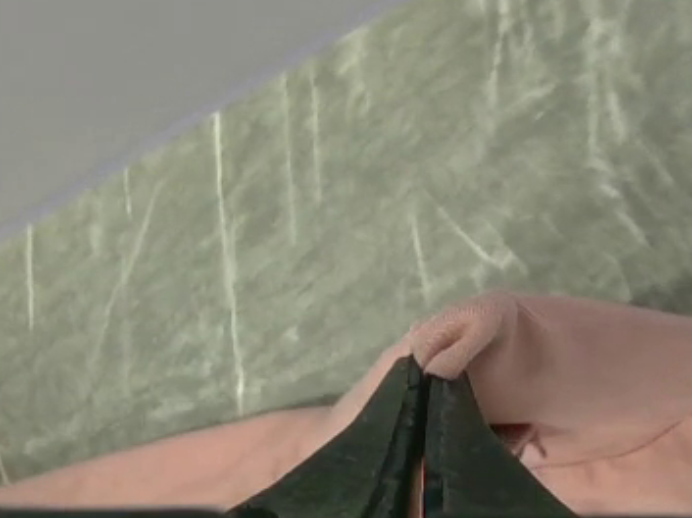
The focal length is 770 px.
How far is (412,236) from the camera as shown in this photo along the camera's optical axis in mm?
380

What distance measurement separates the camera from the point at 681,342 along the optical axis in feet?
0.98

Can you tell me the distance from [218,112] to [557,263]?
209 mm

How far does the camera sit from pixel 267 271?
1.374ft

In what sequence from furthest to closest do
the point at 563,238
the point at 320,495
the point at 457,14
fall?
the point at 457,14 → the point at 563,238 → the point at 320,495

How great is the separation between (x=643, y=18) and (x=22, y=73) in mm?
280

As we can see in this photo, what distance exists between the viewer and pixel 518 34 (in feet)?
1.18

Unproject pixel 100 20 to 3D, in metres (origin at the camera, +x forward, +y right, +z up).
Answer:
(0.350, -0.104, 0.102)

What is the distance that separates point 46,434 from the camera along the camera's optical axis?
486 mm

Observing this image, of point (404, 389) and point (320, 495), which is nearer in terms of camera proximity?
point (320, 495)

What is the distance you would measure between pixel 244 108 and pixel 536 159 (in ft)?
0.55

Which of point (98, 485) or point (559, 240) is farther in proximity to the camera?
point (98, 485)

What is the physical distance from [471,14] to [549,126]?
0.230 feet

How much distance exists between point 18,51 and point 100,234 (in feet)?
0.47

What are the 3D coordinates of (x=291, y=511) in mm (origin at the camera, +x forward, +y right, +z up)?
(77, -5, -25)

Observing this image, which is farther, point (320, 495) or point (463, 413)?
point (463, 413)

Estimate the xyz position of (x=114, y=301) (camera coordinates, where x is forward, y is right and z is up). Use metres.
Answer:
(0.467, -0.132, -0.025)

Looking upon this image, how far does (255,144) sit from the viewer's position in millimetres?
428

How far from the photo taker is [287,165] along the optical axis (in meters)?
0.42

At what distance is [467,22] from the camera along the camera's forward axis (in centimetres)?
37.4

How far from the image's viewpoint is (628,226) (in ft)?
1.08

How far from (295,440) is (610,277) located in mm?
179

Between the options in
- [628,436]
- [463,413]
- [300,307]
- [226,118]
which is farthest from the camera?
[226,118]
